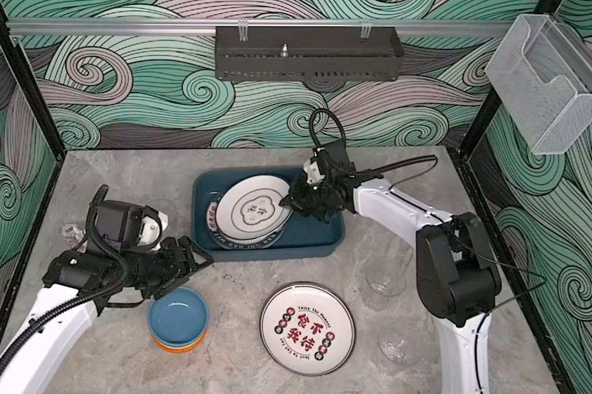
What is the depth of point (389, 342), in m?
0.874
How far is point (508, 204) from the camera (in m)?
1.108
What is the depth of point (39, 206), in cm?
117.6
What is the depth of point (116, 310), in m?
0.926
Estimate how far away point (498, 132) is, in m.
1.153
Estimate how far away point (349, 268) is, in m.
1.005
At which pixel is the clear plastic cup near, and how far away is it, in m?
(397, 347), 0.873 m
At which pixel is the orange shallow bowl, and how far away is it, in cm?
(176, 350), 82.6 cm
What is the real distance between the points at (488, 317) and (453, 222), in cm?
13.9
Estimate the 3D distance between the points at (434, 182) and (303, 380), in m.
0.672
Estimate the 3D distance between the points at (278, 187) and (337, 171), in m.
0.267
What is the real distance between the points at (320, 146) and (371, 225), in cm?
34.8
